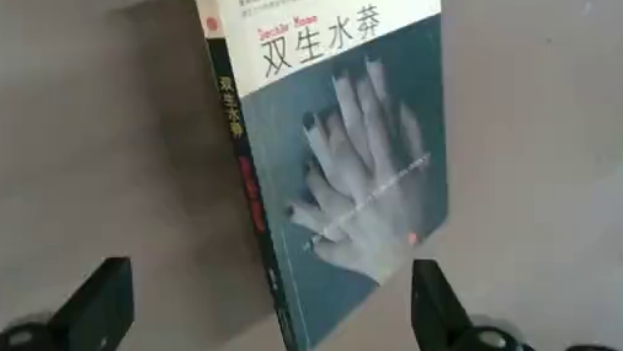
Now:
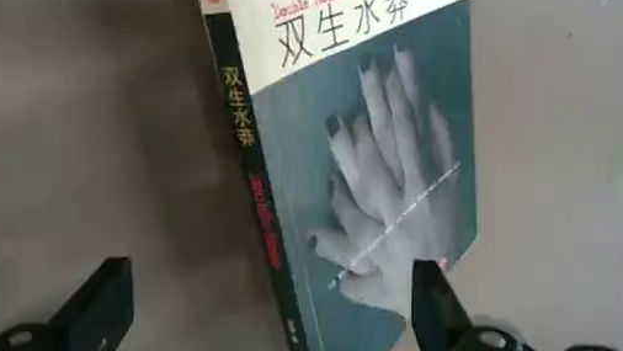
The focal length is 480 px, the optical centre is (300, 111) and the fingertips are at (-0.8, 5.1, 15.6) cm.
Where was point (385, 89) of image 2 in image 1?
[357, 92]
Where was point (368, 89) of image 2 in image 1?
[341, 92]
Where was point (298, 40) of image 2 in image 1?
[280, 55]
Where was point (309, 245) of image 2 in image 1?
[287, 213]
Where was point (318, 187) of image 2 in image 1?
[295, 169]
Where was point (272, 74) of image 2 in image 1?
[258, 82]
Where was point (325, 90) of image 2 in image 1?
[302, 94]
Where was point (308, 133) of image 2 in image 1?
[287, 127]
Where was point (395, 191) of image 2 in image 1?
[366, 175]
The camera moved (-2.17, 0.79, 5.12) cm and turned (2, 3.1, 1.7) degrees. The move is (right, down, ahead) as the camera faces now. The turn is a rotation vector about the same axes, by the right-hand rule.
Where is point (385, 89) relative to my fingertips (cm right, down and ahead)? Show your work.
Match in image 1: (357, 92)
Lens distortion: small
Without the rotation = (357, 92) rotated by (-2, -3.1, -1.7) degrees = (330, 108)
Disparity in x = 330 - 385 = -55 px
Pixels from centre = 330 - 300 = 30 px
Depth = (focal length · move right - pixels from centre · move ahead) / disparity = (480 · (-2.17) - 30 · 5.12) / (-55) = (-1041.6 - 153.6) / (-55) = -1195.2 / (-55) = 21.7 cm
Right of the camera = (x - centre x) · depth / focal length = (385 - 300) · 21.7 / 480 = 3.8 cm
Down from the camera = (y - centre y) · depth / focal length = (89 - 111) · 21.7 / 480 = -1.0 cm
Offset = (right, down, depth) - fingertips = (3.8, -1.0, 21.7) - (-0.8, 5.1, 15.6) = (4.6, -6.1, 6.1) cm
If I closed now, would that point be between the fingertips? no
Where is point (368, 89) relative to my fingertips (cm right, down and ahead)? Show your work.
Match in image 1: (341, 92)
Lens distortion: small
Without the rotation = (341, 92) rotated by (-2, -3.1, -1.7) degrees = (315, 108)
Disparity in x = 315 - 368 = -53 px
Pixels from centre = 315 - 300 = 15 px
Depth = (focal length · move right - pixels from centre · move ahead) / disparity = (480 · (-2.17) - 15 · 5.12) / (-53) = (-1041.6 - 76.8) / (-53) = -1118.4 / (-53) = 21.1 cm
Right of the camera = (x - centre x) · depth / focal length = (368 - 300) · 21.1 / 480 = 3.0 cm
Down from the camera = (y - centre y) · depth / focal length = (89 - 111) · 21.1 / 480 = -1.0 cm
Offset = (right, down, depth) - fingertips = (3.0, -1.0, 21.1) - (-0.8, 5.1, 15.6) = (3.8, -6.1, 5.5) cm
If I closed now, would that point be between the fingertips? no
